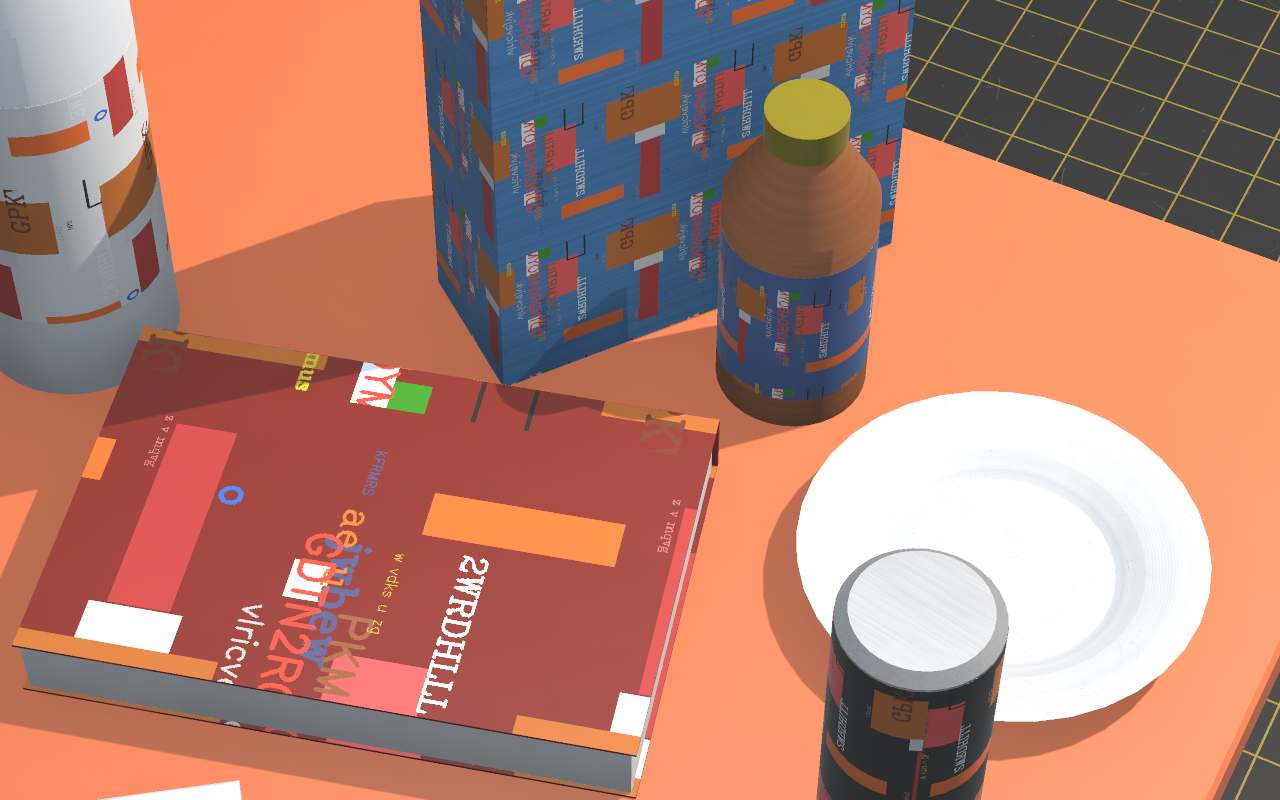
Prompt: Report the depth value at the book at (377, 560). Use inches. Don't use digits.
Response: Forty-two inches.

Prompt: Report the depth value at the surface at (283, 687). Use inches. Don't use digits.
Response: Forty-one inches.

Prompt: Report the depth value at the bottle at (797, 261). Use inches. Don't use digits.
Response: Forty-two inches.

Prompt: Report the depth value at the plate at (1034, 527). Use inches. Don't use digits.
Response: Forty-four inches.

Prompt: Report the depth value at the surface at (823, 598). Use inches. Don't use digits.
Response: Forty-two inches.

Prompt: Report the depth value at the surface at (750, 667). Use inches. Don't use digits.
Response: Forty-two inches.

Prompt: How far does the bottle at (797, 261) sit from the plate at (1034, 527)? Use inches. Don't use digits.
Response: Five inches.

